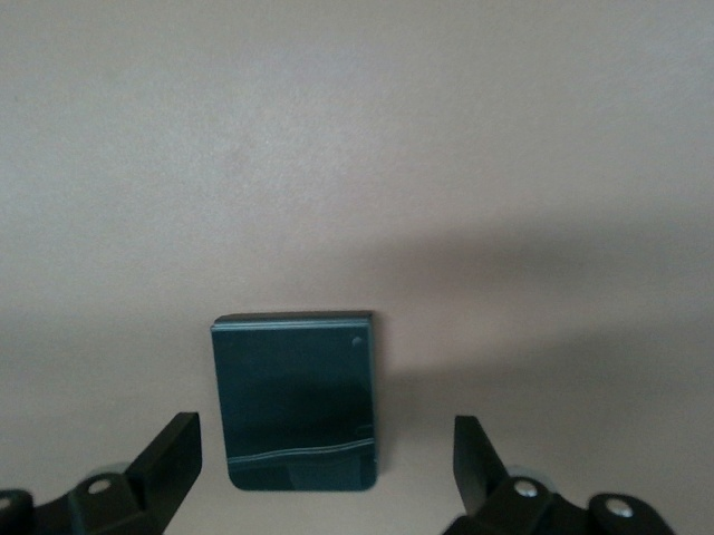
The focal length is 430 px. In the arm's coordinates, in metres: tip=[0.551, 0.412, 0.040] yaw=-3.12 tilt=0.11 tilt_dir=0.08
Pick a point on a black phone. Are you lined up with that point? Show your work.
Black phone: at (295, 396)
Going straight down, the gripper lands at: (342, 393)
Offset right in the image ≈ -0.022 m
Offset up in the image ≈ -0.002 m
Image right, in the arm's axes = (cos(yaw), sin(yaw)) = (cos(-3.12), sin(-3.12)) = (-1.000, -0.022)
Image up, in the arm's axes = (-sin(yaw), cos(yaw)) = (0.022, -1.000)
Move = offset right × image right + offset up × image up = -0.022 × (-1.000, -0.022) + (-0.002) × (0.022, -1.000) = (0.022, 0.002) m
Goal = tip + move = (0.551, 0.412) + (0.022, 0.002) = (0.573, 0.414) m
Length of the move = √(0.022² + 0.002²) = 0.022 m
Lined up (within 0.02 m)? 0.022 ≥ 0.02, so no
